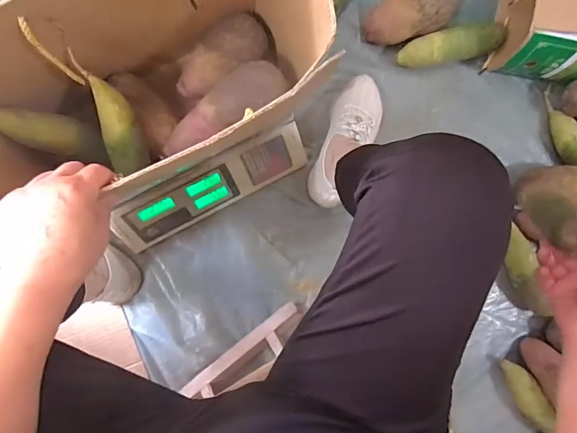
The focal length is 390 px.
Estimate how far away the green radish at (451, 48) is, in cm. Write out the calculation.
Endpoints: (396, 56), (506, 34)
Real span ≈ 20.7 cm
Span in pixels = √((506 - 396)² + (56 - 34)²) = 112 px
Depth = focal length × real span / span in pixels = 390 × 20.7 / 112 = 72.1 cm
